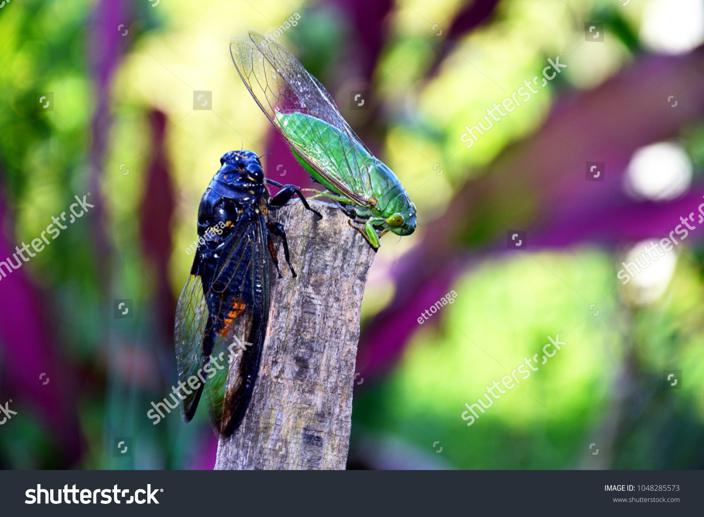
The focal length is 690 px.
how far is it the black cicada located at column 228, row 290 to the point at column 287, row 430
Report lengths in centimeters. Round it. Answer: about 3 cm
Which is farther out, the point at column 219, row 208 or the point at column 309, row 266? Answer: the point at column 219, row 208
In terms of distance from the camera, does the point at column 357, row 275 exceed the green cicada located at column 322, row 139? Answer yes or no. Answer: no
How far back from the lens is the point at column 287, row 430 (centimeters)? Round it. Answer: about 9 cm
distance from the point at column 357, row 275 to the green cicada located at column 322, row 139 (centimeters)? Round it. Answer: about 4 cm
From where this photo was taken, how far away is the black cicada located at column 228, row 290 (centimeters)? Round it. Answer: about 11 cm
